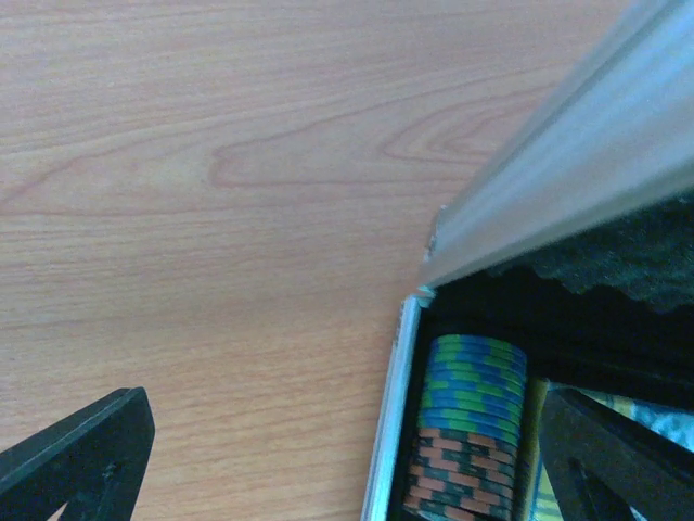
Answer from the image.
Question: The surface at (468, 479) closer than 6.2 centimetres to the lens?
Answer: No

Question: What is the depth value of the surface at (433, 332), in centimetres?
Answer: Approximately 17.4 centimetres

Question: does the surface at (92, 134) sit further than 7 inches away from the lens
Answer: Yes

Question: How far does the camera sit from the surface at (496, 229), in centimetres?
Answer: Approximately 9.3 centimetres

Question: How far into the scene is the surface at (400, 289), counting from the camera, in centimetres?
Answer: Approximately 21.0 centimetres

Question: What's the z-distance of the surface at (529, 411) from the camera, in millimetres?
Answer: Approximately 167 millimetres

